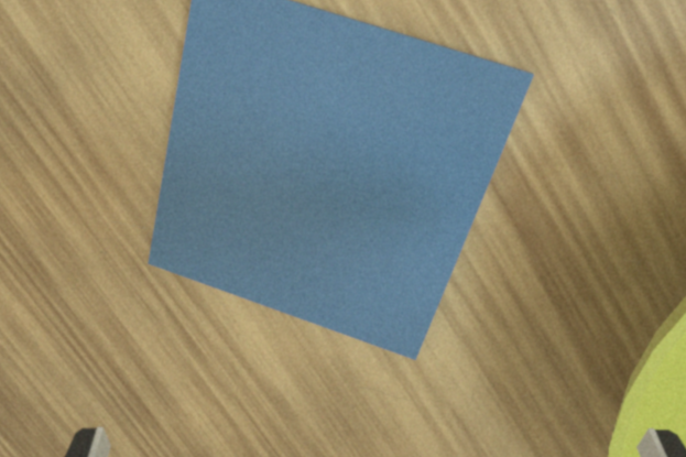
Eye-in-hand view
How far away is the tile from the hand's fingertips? About 9.2 centimetres
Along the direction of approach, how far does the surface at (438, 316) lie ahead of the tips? About 7.1 centimetres
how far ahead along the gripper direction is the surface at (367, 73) About 9.8 centimetres
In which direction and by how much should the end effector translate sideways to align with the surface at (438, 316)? Right 3.0 centimetres
